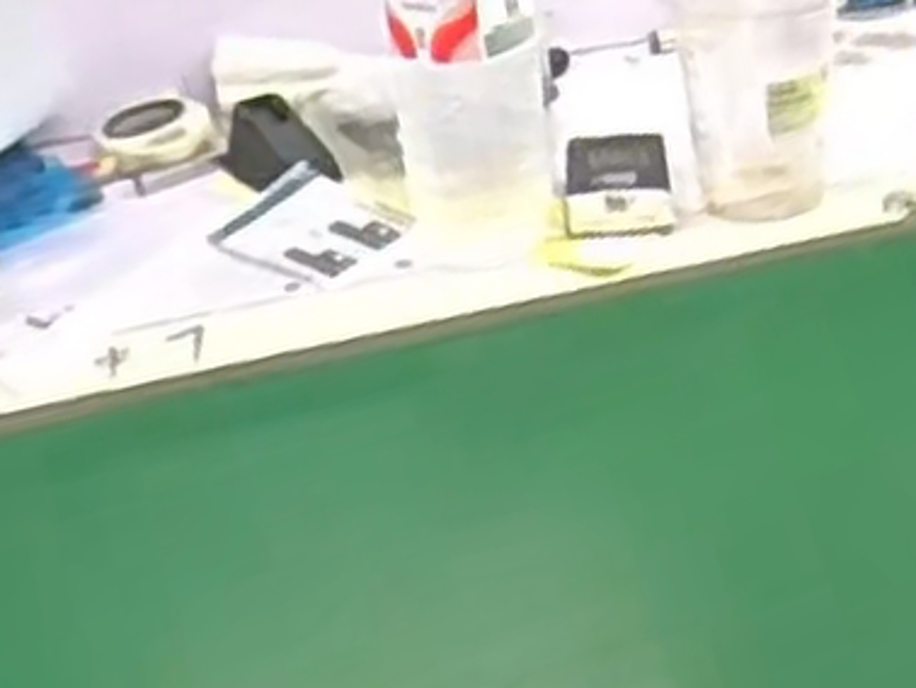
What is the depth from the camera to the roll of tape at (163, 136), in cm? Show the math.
Edges: (98, 148), (213, 119)
Real size parallel to the image plane ≈ 6.7 cm
Size in the image = √((213 - 98)² + (148 - 119)²) = 119 px
Focal length ≈ 1650 px
Distance = focal length · real size / size in the image = 1650 · 6.7 / 119 = 92.9 cm
